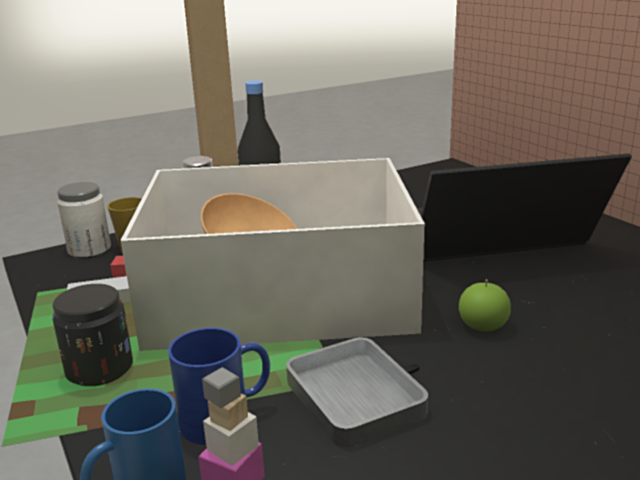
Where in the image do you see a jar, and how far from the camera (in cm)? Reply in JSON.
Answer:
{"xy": [83, 219], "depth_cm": 121.2}

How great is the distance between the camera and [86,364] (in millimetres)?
859

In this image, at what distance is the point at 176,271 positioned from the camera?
0.907 metres

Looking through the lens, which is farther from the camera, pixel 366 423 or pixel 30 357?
pixel 30 357

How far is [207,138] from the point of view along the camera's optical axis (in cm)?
382.9

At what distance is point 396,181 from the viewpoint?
1.078 meters

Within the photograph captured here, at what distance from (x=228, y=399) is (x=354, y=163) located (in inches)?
25.26

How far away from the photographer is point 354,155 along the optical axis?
4167mm

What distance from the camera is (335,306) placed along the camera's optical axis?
94.4cm

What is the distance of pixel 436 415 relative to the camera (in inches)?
31.64

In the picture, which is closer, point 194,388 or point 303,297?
point 194,388

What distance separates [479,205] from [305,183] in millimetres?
298

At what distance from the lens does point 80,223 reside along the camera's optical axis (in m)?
1.213

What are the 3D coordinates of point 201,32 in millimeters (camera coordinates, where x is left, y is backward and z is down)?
(631, -3609, -1105)

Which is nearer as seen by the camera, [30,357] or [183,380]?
[183,380]

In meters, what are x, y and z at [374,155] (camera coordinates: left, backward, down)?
(-0.334, -4.153, -0.518)

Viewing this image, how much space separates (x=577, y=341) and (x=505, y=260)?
264mm

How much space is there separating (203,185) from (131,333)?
0.979ft
